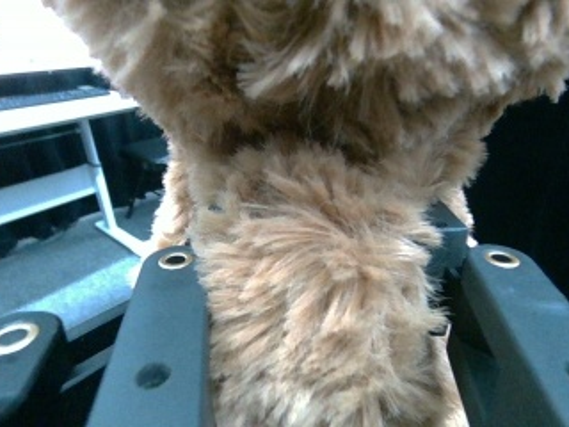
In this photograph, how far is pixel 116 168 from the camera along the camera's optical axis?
212.9cm

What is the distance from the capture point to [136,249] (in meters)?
1.918

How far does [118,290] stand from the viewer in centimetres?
167.3

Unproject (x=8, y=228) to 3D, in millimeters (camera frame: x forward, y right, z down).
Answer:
(1952, -1385, 76)

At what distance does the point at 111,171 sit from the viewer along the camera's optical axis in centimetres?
211.4

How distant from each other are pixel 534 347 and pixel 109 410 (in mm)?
59

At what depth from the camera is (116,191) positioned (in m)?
2.176

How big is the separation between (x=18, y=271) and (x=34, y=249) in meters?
0.189

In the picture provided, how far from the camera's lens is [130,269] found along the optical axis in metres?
1.812

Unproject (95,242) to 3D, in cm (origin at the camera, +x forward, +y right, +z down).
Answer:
(203.5, -99.0, 15.3)

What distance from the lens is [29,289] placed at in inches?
67.10

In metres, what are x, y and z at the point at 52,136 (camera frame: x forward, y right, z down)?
(1.867, -1.113, -0.371)

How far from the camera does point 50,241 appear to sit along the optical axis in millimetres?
2059

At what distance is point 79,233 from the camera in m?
2.128

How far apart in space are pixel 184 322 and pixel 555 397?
0.053 meters
